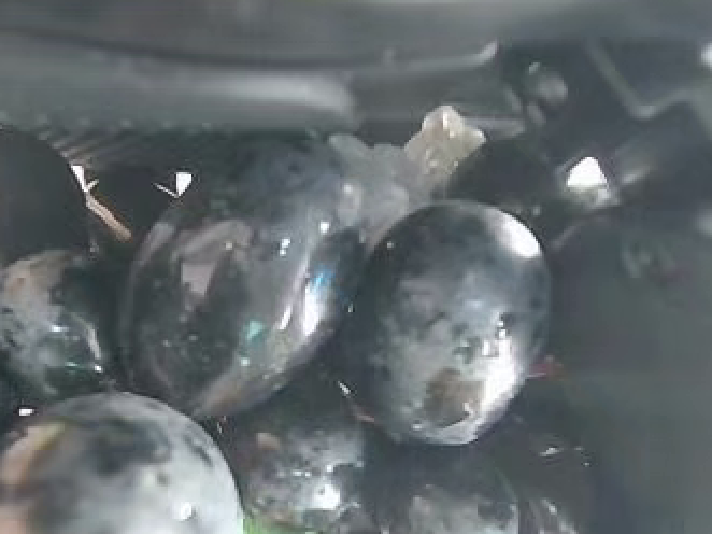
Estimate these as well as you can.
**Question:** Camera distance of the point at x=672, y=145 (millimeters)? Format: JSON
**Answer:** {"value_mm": 72}

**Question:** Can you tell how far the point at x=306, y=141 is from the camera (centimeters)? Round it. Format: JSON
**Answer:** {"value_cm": 7}

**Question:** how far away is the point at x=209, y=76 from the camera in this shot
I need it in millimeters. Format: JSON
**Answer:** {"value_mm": 63}

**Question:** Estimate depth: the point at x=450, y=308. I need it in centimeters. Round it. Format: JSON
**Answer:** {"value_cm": 7}

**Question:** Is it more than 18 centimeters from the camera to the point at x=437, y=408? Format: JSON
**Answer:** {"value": false}

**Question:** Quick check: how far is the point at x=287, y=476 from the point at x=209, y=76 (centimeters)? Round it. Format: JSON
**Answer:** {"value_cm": 4}

